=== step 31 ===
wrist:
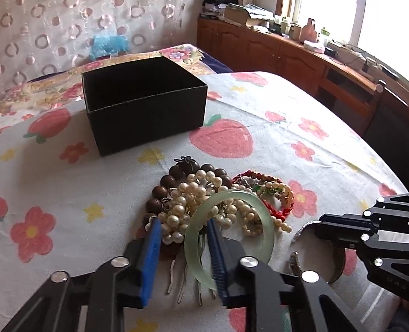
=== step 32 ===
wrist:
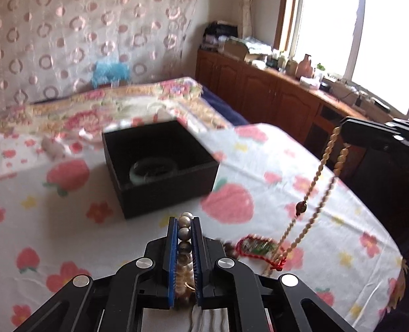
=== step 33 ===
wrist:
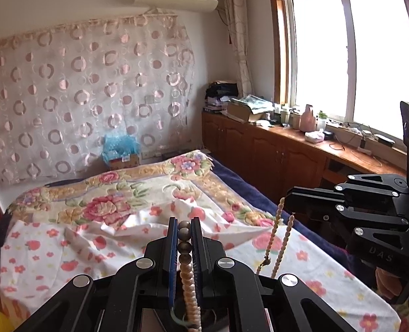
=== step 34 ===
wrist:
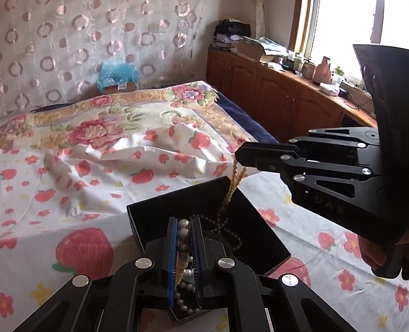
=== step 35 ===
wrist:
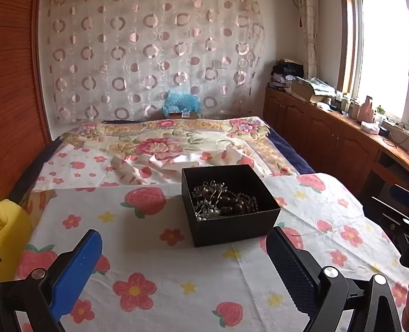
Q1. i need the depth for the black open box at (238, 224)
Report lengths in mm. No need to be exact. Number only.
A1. 267

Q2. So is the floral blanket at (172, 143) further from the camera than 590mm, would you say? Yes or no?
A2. Yes.

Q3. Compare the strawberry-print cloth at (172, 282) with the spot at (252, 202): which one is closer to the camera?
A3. strawberry-print cloth at (172, 282)

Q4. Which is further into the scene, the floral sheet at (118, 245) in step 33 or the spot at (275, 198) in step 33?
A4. spot at (275, 198) in step 33

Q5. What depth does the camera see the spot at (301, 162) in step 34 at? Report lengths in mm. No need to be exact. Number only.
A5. 134

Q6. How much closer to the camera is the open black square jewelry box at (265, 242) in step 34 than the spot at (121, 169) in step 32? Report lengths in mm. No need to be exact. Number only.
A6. 86

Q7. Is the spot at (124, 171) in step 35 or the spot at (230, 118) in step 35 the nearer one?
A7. spot at (124, 171) in step 35

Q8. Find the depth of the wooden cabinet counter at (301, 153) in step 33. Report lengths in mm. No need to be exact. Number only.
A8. 1357

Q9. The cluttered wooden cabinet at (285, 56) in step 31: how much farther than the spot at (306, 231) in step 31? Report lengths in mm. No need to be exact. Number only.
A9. 1065

